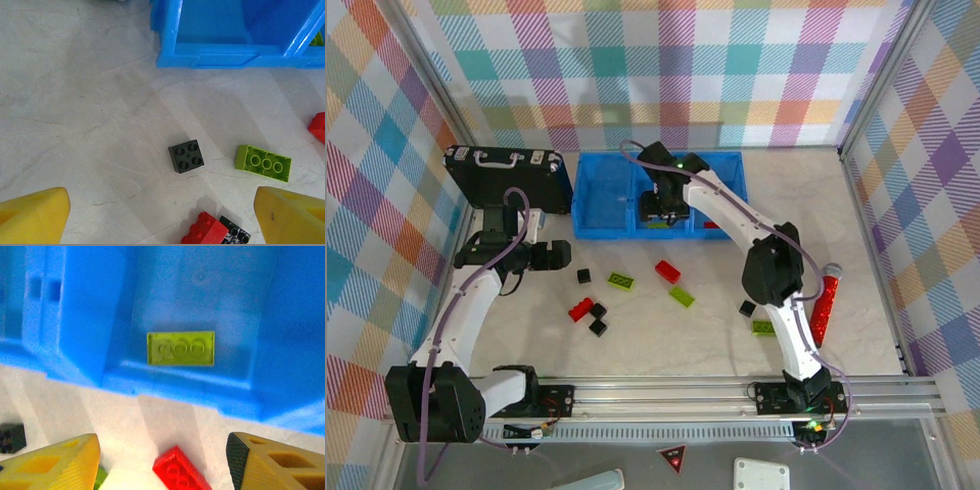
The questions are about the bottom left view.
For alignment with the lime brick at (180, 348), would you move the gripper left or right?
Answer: right
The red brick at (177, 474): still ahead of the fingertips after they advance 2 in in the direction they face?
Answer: yep
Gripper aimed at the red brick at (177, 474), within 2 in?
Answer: nope
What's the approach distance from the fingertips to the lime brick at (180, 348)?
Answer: 11.5 cm
